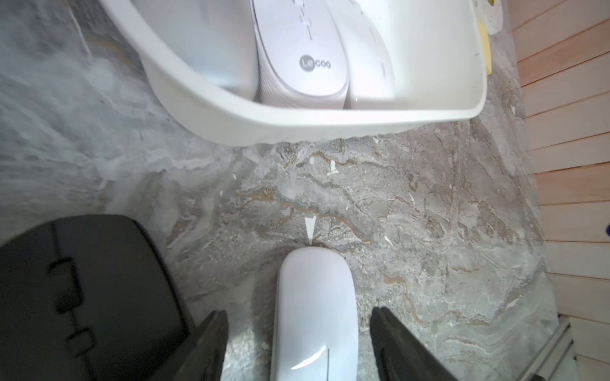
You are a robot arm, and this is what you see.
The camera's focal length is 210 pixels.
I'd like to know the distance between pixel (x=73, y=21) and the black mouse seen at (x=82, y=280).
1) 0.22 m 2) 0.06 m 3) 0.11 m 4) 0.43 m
3) 0.11 m
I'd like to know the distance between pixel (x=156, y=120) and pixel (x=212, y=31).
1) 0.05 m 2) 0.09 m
1) 0.05 m
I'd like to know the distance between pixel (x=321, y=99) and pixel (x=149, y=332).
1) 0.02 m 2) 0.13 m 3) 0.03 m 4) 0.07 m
2) 0.13 m
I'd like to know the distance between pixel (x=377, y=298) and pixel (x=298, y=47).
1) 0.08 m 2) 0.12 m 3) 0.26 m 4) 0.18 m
4) 0.18 m
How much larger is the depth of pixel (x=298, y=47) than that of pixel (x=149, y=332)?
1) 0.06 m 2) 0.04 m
2) 0.04 m
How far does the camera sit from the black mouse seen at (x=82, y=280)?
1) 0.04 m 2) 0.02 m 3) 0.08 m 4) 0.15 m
3) 0.08 m
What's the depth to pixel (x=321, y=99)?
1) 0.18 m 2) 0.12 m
2) 0.12 m
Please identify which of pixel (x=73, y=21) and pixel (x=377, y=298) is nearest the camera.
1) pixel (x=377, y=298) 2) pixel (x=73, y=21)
2) pixel (x=73, y=21)
